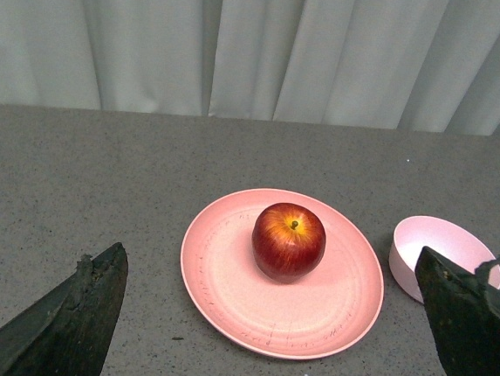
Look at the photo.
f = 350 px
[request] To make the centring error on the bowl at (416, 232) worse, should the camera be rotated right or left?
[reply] left
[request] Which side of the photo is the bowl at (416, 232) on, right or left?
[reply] right
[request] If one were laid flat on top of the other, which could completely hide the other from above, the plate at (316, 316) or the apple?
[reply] the plate
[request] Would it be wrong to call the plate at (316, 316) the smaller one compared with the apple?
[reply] yes
